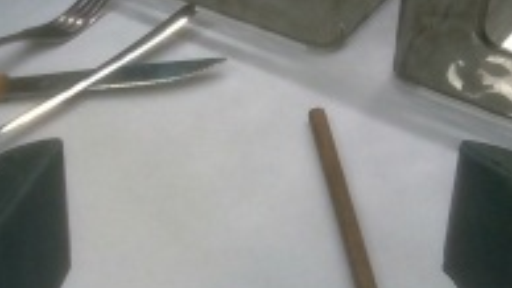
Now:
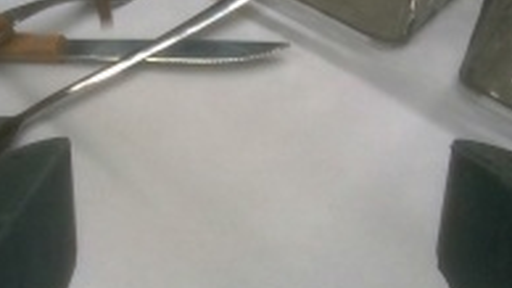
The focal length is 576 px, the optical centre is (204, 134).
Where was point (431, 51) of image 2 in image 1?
[366, 51]
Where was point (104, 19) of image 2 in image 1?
[47, 56]
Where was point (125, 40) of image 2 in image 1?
[67, 73]
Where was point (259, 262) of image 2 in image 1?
[202, 271]
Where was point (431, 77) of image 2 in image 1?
[367, 75]
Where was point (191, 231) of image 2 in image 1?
[133, 247]
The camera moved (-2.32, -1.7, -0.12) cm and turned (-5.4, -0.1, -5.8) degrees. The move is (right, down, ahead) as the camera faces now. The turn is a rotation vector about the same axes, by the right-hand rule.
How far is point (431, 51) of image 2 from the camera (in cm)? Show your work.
In image 1: (366, 51)
Lens distortion: small
With the camera's turn undone = (366, 51) rotated by (5.4, 0.1, 5.8) degrees = (380, 12)
Parallax in x = 380 - 431 = -51 px
Pixels from centre = 380 - 204 = 176 px
Depth = (focal length * move right - pixels from centre * move ahead) / parallax = (576 * (-2.32) - 176 * (-0.12)) / (-51) = (-1336.32 - (-21.12)) / (-51) = -1315.2 / (-51) = 25.8 cm
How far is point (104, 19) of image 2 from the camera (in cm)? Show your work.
In image 1: (47, 56)
Lens distortion: small
With the camera's turn undone = (47, 56) rotated by (5.4, 0.1, 5.8) degrees = (57, -16)
Parallax in x = 57 - 104 = -47 px
Pixels from centre = 57 - 204 = -147 px
Depth = (focal length * move right - pixels from centre * move ahead) / parallax = (576 * (-2.32) - (-147) * (-0.12)) / (-47) = (-1336.32 - 17.64) / (-47) = -1353.96 / (-47) = 28.8 cm
